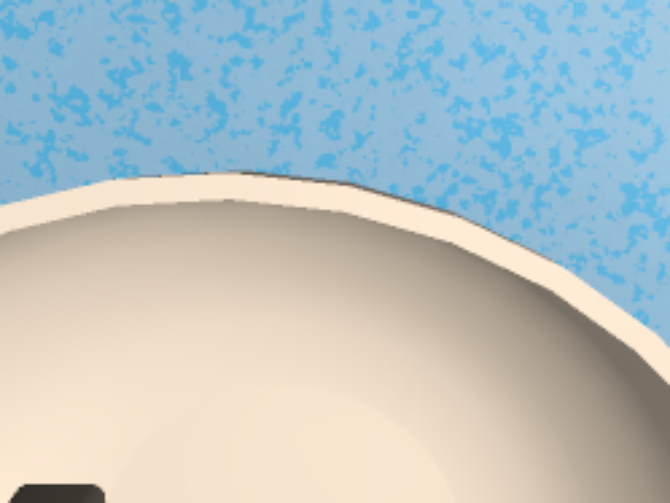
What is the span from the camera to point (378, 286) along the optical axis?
0.527 ft

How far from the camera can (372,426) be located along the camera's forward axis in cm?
17.7

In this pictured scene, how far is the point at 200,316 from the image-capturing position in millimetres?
171

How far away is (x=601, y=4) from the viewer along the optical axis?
0.518 ft

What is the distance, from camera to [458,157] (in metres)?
0.17

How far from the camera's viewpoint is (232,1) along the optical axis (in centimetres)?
16.3

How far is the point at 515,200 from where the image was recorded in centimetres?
16.8

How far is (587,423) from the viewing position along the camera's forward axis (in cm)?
16.1
